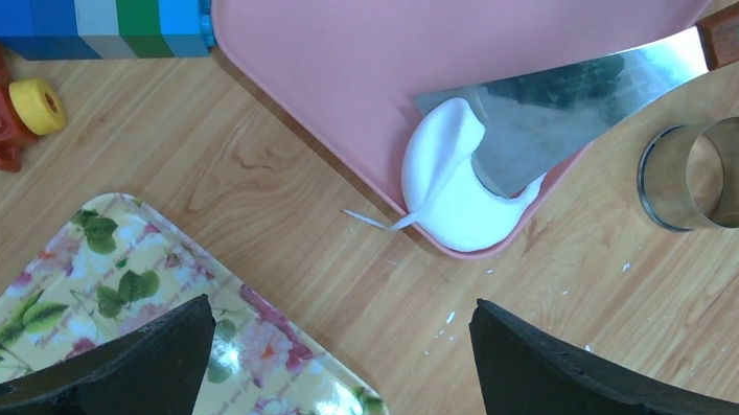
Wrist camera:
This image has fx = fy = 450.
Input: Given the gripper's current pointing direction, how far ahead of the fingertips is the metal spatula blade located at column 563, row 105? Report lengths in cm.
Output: 11.1cm
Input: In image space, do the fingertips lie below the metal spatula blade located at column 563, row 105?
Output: Yes
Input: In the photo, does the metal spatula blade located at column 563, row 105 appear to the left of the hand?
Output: No
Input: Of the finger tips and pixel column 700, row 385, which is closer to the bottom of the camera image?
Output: Pixel column 700, row 385
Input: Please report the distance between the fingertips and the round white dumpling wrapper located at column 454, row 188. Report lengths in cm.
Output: 13.3cm
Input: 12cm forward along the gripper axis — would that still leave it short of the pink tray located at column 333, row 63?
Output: Yes
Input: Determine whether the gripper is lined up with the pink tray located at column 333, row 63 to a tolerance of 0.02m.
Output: Yes
